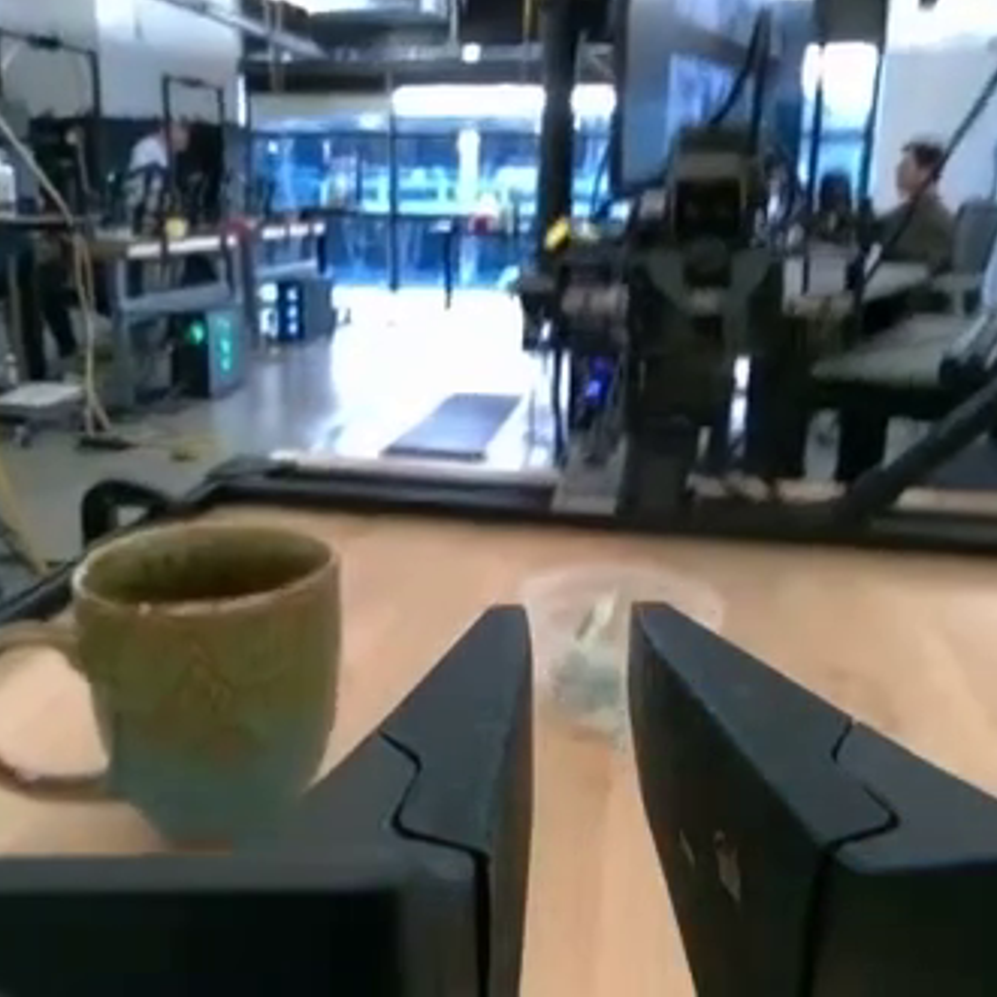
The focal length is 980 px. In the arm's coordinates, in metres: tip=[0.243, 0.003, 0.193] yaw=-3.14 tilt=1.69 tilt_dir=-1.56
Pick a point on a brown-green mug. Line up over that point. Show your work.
Brown-green mug: at (188, 663)
Spot straight below the gripper: below the picture
Offset right in the picture ≈ -0.112 m
Offset up in the picture ≈ 0.218 m
Picture right, in the arm's axes = (cos(yaw), sin(yaw)) = (cos(-3.14), sin(-3.14)) = (-1.000, -0.002)
Picture up, in the arm's axes = (-sin(yaw), cos(yaw)) = (0.002, -1.000)
Move = offset right * picture right + offset up * picture up = -0.112 * (-1.000, -0.002) + 0.218 * (0.002, -1.000) = (0.112, -0.218) m
New position = tip + move = (0.243, 0.003) + (0.112, -0.218) = (0.355, -0.215) m
Length of the move = sqrt(0.112^2 + (-0.218)^2) = 0.245 m
Already lined up (within 0.02 m)? 0.245 >= 0.02, so no
